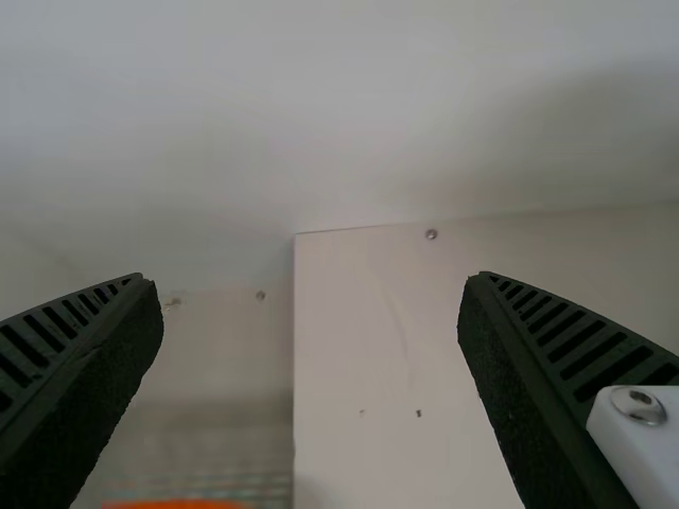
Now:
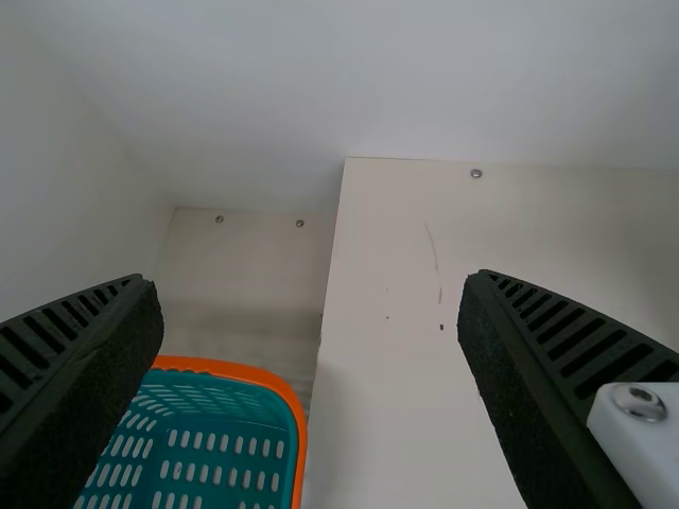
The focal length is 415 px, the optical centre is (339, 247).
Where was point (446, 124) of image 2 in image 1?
[390, 195]
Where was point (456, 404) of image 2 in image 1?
[447, 501]
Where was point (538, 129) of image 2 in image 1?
[485, 188]
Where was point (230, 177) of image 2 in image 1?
[176, 266]
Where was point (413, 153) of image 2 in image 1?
[362, 223]
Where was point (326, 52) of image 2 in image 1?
[250, 151]
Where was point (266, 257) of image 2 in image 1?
[229, 339]
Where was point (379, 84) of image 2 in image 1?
[313, 171]
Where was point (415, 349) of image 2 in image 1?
[395, 444]
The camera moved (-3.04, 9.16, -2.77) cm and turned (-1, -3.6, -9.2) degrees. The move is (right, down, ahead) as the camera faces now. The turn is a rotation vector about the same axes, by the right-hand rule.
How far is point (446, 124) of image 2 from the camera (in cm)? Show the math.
In image 1: (390, 195)
Lens distortion: small
Corrected for the turn = (390, 195) rotated by (1, 3.6, 9.2) degrees = (425, 198)
Parallax in y = 198 - 124 = 74 px
Pixels from centre = 198 - 247 = -49 px
Depth = (focal length * move down - pixels from centre * move ahead) / parallax = (415 * 9.16 - (-49) * (-2.77)) / 74 = (3801.4 - 135.73) / 74 = 3665.67 / 74 = 49.5 cm
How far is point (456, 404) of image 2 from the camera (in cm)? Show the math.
In image 1: (447, 501)
Lens distortion: small
Corrected for the turn = (447, 501) rotated by (1, 3.6, 9.2) degrees = (432, 511)
Parallax in y = 511 - 404 = 107 px
Pixels from centre = 511 - 247 = 264 px
Depth = (focal length * move down - pixels from centre * move ahead) / parallax = (415 * 9.16 - 264 * (-2.77)) / 107 = (3801.4 - (-731.28)) / 107 = 4532.68 / 107 = 42.4 cm
